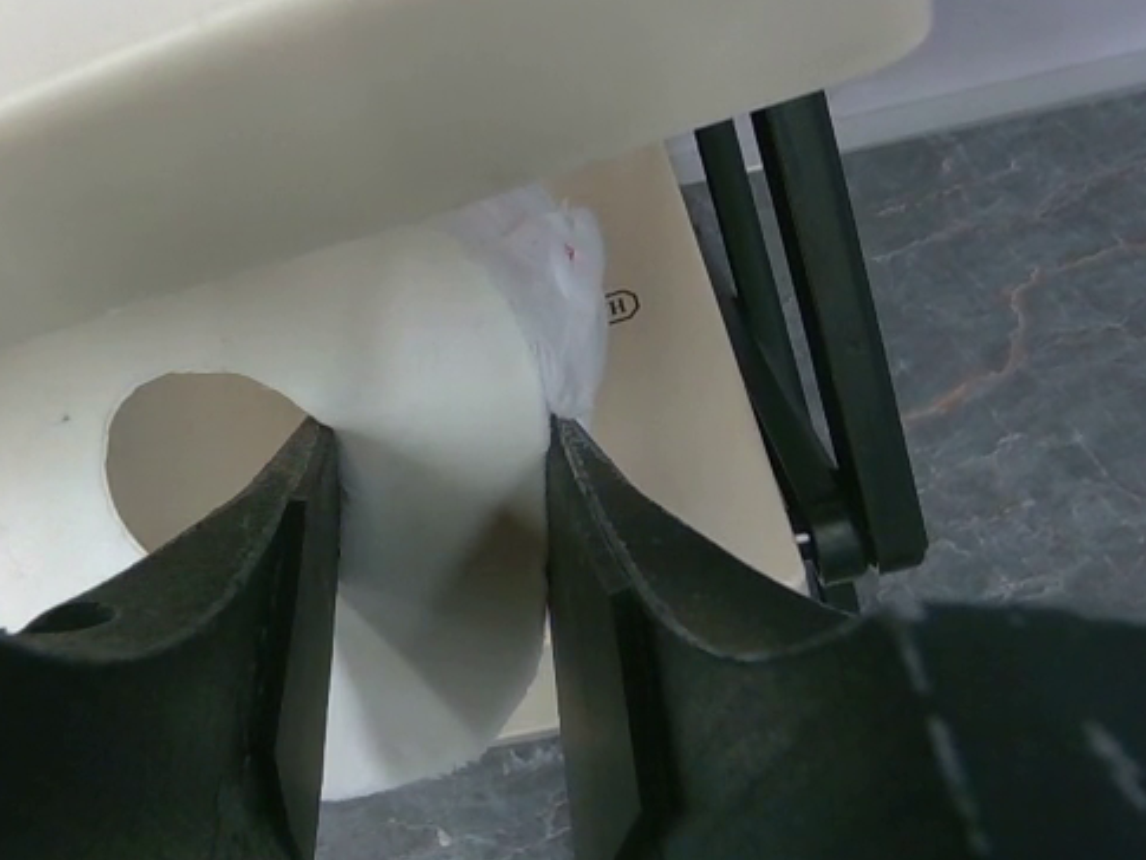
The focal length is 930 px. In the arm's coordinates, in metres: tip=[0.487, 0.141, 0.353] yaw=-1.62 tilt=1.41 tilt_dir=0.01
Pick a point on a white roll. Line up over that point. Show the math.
White roll: pixel (391, 336)
Where the gripper would land: (444, 438)
Gap right in the picture ≈ 0.001 m
Gap up in the picture ≈ 0.006 m
Picture right, in the arm's axes = (cos(yaw), sin(yaw)) = (cos(-1.62), sin(-1.62)) = (-0.049, -0.999)
Picture up, in the arm's axes = (-sin(yaw), cos(yaw)) = (0.999, -0.049)
Move = gap right * picture right + gap up * picture up = 0.001 * (-0.049, -0.999) + 0.006 * (0.999, -0.049) = (0.006, -0.001) m
Target = tip + move = (0.487, 0.141) + (0.006, -0.001) = (0.493, 0.140) m
Length of the move = sqrt(0.006^2 + (-0.001)^2) = 0.006 m
Lined up before moving (within 0.02 m)? 0.006 < 0.02, so yes
